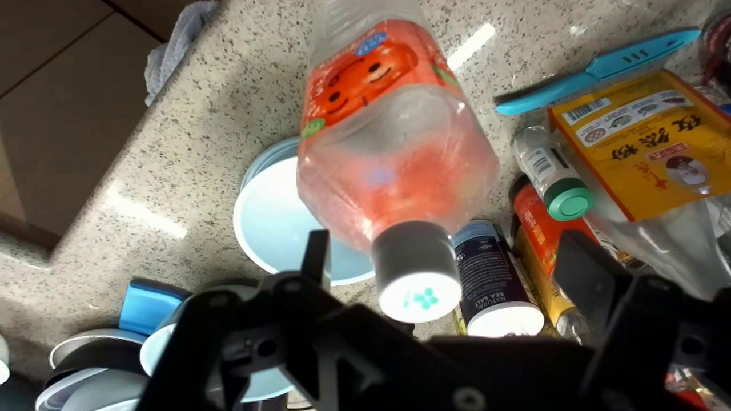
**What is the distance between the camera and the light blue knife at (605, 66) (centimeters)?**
Around 41.6 centimeters.

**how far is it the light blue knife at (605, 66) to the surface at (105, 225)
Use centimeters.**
I'd say 58.9 centimeters.

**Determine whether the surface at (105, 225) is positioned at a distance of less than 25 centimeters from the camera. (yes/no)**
no

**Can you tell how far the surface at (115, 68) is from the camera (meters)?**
Depth: 0.913 meters.

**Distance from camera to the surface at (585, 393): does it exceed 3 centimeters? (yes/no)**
yes

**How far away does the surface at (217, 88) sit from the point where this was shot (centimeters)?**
It's roughly 41.0 centimeters from the lens.

